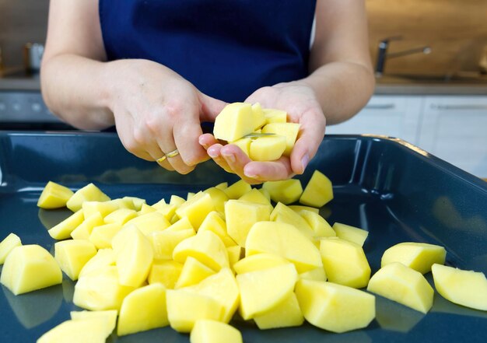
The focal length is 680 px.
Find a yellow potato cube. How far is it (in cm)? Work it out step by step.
Pixel: (334, 306)
Endpoints: (296, 294), (374, 316)
Apparent span = √((374 - 296)² + (316 - 294)²) = 81 px
True span ≈ 4.2 cm
Depth = focal length × true span / apparent span = 680 × 4.2 / 81 = 35.3 cm
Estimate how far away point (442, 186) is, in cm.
44.5
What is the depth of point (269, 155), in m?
0.38
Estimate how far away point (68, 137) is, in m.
0.50
